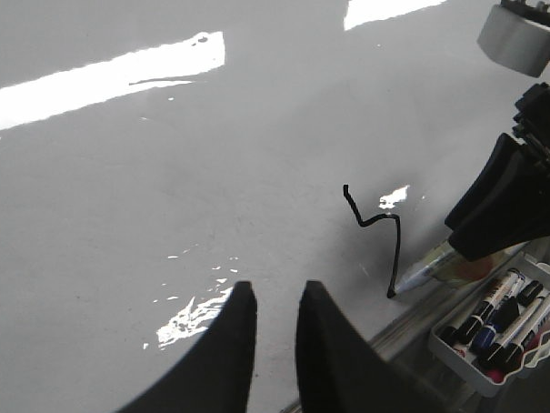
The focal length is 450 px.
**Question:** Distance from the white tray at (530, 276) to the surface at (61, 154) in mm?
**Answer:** 572mm

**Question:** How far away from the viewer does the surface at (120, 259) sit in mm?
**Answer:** 239mm

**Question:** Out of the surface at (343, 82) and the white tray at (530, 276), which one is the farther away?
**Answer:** The white tray at (530, 276)

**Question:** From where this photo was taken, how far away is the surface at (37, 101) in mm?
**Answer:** 235mm

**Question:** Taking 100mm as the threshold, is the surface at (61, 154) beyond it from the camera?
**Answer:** Yes

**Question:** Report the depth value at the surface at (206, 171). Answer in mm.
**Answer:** 271mm

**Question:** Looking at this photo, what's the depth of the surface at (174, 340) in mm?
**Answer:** 245mm

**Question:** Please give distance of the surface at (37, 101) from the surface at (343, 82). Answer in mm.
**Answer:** 206mm

